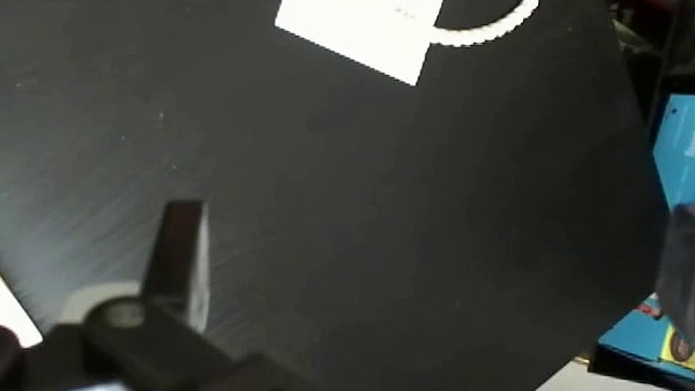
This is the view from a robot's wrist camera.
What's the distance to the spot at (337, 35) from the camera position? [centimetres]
61.5 centimetres
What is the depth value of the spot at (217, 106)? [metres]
0.575 metres
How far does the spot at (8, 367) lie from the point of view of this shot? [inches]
4.0 inches
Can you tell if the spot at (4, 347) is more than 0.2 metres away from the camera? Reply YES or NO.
NO
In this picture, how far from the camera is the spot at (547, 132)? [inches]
29.0 inches
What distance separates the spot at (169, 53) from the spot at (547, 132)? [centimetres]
34.5 centimetres
